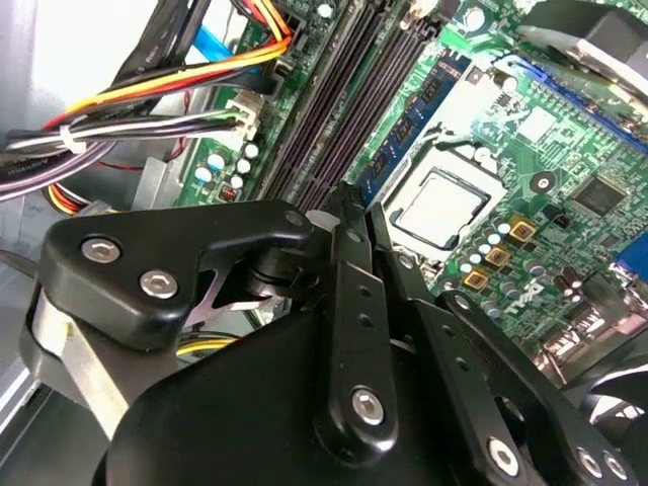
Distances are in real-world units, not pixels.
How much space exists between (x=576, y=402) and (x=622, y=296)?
66 mm

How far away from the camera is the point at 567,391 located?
0.661 feet

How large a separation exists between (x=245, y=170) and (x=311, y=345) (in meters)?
0.12

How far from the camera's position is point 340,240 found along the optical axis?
11.8cm

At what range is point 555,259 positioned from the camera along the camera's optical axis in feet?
0.73

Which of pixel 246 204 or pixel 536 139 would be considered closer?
pixel 246 204

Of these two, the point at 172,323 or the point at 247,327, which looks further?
the point at 247,327

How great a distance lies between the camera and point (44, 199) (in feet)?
0.59

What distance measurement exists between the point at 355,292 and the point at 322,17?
11.5 cm

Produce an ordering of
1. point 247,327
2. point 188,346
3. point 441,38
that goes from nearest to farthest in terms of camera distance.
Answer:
point 441,38
point 188,346
point 247,327

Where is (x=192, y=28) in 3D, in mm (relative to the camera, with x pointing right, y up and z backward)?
(-40, 65, -122)

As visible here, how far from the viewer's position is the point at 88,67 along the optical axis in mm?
191

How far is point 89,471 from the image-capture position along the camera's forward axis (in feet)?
0.70

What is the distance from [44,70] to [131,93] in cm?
10.4

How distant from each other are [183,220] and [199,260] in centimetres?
1.3

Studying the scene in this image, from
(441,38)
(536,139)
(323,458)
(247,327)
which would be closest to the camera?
(323,458)

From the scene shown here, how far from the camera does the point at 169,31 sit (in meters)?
0.12

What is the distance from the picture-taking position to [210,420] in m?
0.06

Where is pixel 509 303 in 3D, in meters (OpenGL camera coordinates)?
(0.113, -0.038, -0.241)

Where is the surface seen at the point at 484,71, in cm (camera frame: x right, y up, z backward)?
(6.9, 7.2, -17.0)

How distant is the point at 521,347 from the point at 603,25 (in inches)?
8.21

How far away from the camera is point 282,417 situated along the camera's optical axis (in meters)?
0.07

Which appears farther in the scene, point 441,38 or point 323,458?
point 441,38
